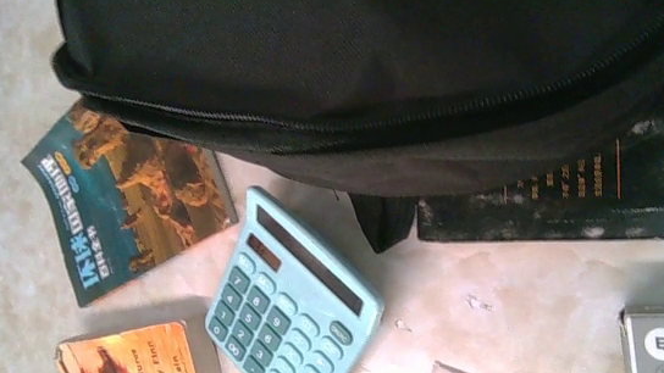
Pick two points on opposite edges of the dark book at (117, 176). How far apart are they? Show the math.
Actual size ≈ 15.9 cm
Edges: (77, 103), (163, 261)
Size in pixels = √((163 - 77)² + (261 - 103)²) = 180 px
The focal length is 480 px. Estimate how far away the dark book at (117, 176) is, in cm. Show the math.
Distance = focal length × actual size / size in pixels = 480 × 15.9 / 180 = 42.4 cm
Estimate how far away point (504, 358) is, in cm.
27.8
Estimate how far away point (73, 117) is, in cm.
42.4
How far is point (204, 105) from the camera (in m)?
0.18
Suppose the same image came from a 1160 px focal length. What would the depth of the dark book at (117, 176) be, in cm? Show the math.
Distance = focal length × actual size / size in pixels = 1160 × 15.9 / 180 = 102.5 cm
